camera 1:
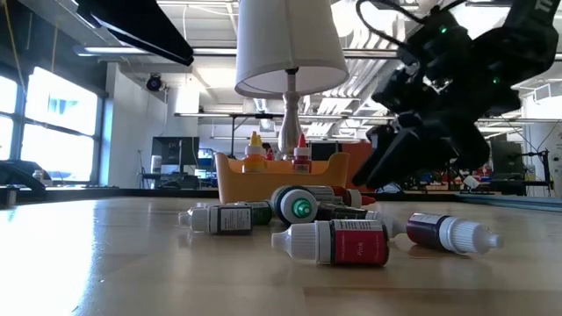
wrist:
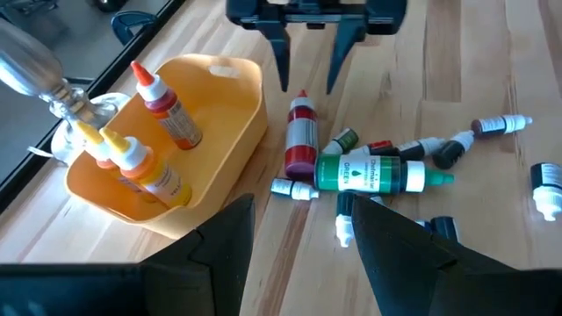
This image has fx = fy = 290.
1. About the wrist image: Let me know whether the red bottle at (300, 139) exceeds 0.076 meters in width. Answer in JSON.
{"value": false}
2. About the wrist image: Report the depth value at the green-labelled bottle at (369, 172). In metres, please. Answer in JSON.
{"value_m": 0.262}
